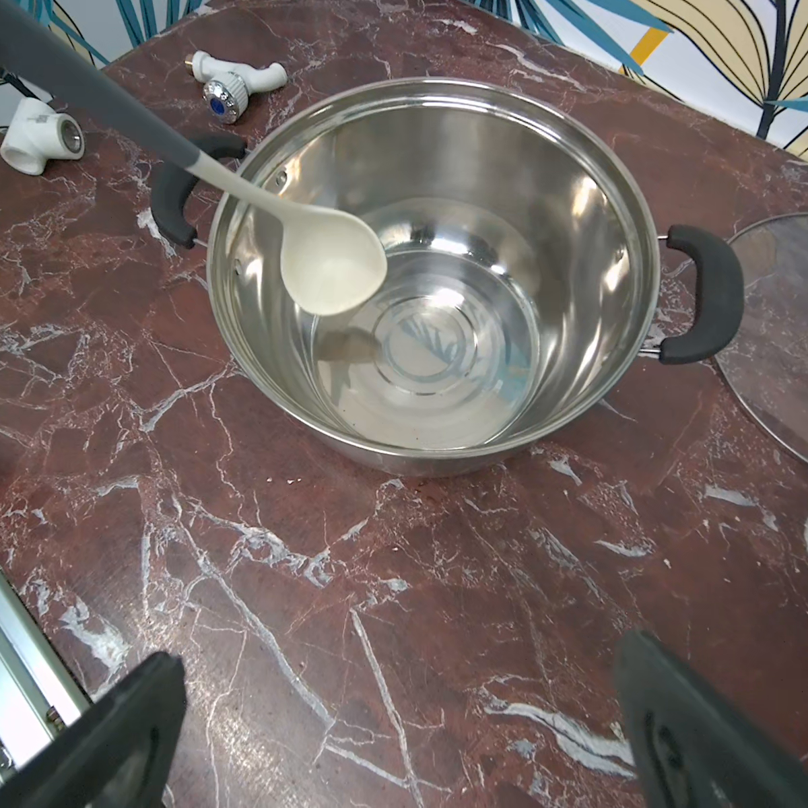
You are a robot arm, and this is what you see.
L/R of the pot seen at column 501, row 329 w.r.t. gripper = right
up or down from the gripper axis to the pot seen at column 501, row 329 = down
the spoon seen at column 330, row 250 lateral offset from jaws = left 5.1 cm
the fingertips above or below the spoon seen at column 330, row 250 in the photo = below
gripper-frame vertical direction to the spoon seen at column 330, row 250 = up
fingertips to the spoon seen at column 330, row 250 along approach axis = 27.2 cm
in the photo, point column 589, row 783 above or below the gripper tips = below
